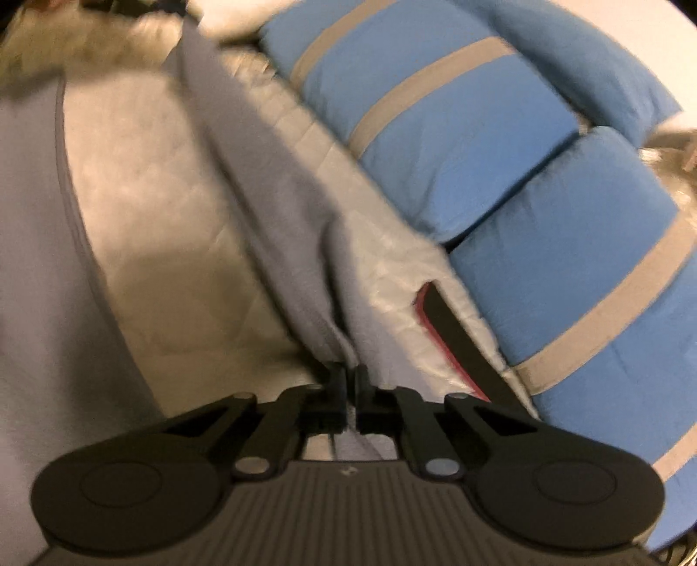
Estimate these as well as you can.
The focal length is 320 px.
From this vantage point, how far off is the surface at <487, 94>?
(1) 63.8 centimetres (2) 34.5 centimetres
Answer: 2
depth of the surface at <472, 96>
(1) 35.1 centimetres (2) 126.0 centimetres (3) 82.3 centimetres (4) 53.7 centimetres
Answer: 1
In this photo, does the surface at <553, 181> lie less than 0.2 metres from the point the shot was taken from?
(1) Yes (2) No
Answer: 2
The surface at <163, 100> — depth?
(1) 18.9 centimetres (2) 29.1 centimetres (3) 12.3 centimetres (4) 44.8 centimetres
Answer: 2
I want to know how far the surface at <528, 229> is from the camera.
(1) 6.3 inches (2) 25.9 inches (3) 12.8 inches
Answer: 3
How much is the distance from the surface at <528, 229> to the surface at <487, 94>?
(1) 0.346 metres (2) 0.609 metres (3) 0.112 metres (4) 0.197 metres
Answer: 4
